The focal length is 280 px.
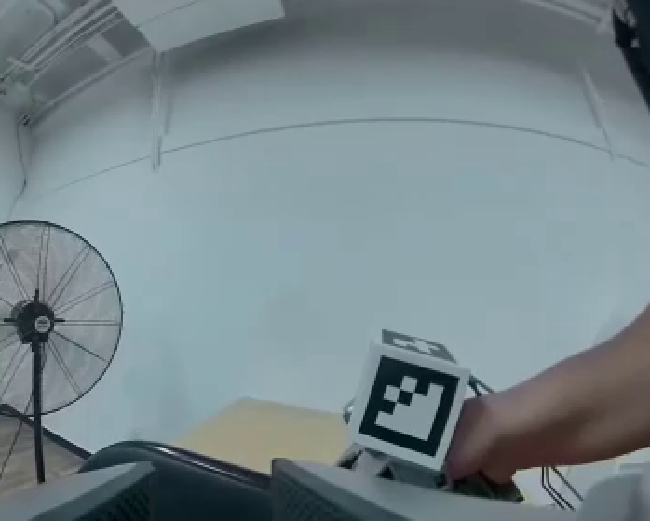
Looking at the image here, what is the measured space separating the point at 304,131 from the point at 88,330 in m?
1.492

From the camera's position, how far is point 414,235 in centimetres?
138.5

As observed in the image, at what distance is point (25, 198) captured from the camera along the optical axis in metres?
1.786

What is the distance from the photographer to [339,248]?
1.395m

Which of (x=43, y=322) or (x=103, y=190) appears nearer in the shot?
(x=43, y=322)

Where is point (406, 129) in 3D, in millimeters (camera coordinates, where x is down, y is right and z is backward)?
(-668, 439, -1518)

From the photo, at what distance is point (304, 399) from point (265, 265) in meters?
0.683

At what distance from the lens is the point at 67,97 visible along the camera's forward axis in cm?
190.5

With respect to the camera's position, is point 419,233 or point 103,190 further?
point 103,190

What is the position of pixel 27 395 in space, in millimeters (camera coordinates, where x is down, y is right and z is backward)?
(491, -1147, -599)

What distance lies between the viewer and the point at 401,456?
157 mm

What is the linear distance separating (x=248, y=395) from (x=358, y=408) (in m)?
1.274

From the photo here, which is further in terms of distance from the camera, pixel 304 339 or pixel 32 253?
pixel 304 339

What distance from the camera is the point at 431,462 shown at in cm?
15.4

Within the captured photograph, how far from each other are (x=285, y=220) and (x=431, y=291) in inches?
29.58

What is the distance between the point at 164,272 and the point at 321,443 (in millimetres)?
1240

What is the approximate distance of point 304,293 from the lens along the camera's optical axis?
1355 mm

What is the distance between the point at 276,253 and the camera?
55.59 inches

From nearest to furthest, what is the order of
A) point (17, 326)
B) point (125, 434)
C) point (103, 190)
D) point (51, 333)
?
point (17, 326) < point (51, 333) < point (125, 434) < point (103, 190)

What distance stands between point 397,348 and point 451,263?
4.198 feet

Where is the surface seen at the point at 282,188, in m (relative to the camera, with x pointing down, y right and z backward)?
(-0.375, -0.207, -1.497)

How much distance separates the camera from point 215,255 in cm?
144.1

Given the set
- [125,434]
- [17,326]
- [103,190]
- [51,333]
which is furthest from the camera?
[103,190]
